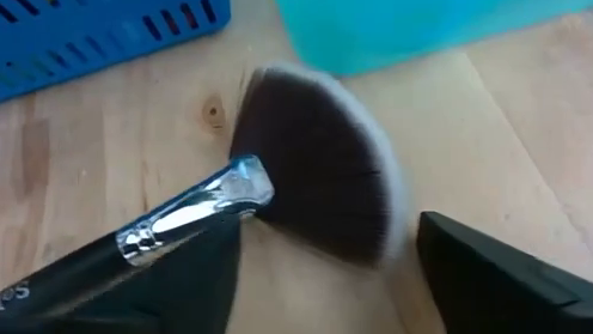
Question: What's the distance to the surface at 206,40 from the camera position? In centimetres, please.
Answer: Depth: 14.5cm.

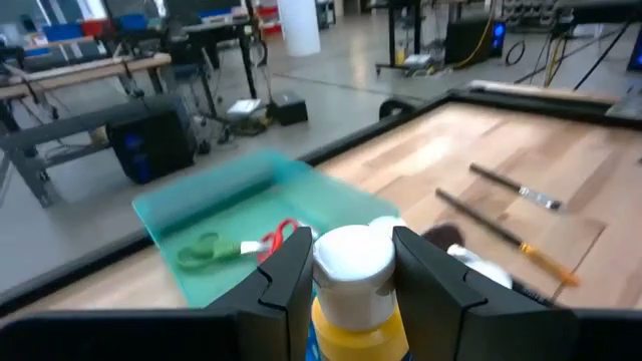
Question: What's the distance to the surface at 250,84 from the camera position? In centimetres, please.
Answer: Depth: 357.6cm.

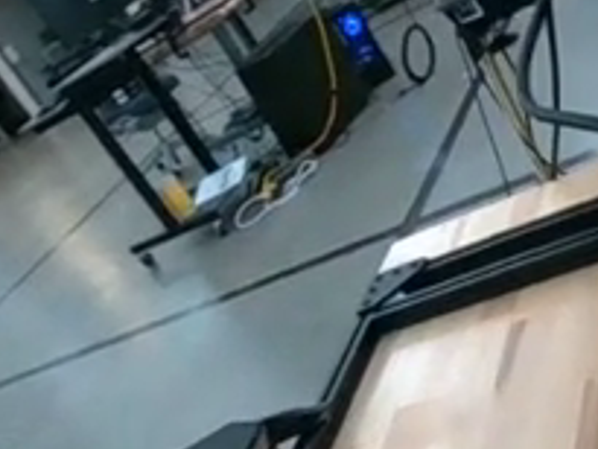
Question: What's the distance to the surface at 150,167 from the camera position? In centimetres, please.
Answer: Depth: 514.2cm.

